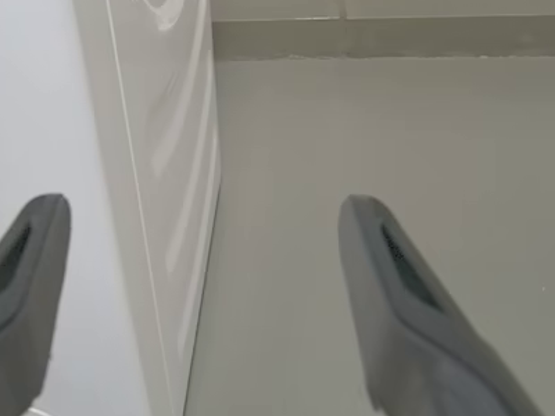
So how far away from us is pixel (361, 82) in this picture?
about 1121 mm

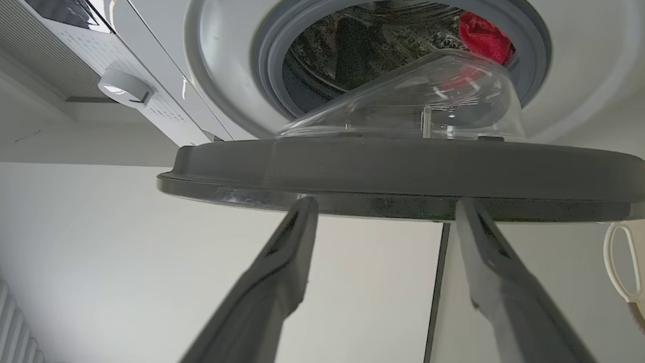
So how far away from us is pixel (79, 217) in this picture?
about 1239 mm

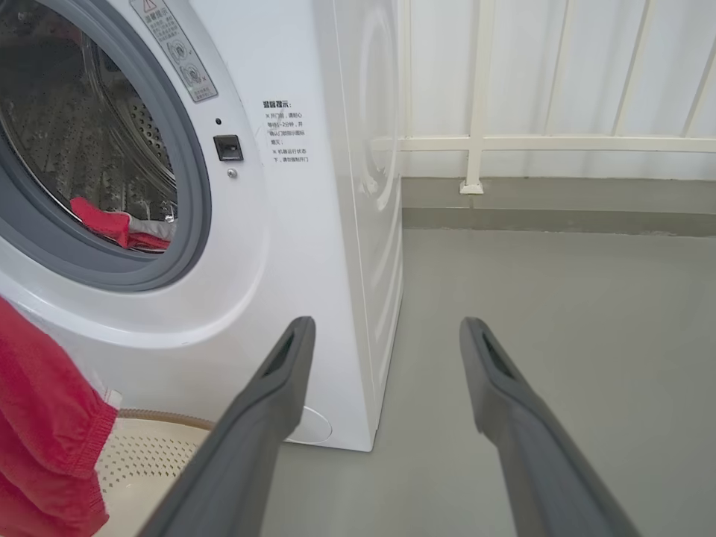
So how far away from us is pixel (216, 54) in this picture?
about 295 mm

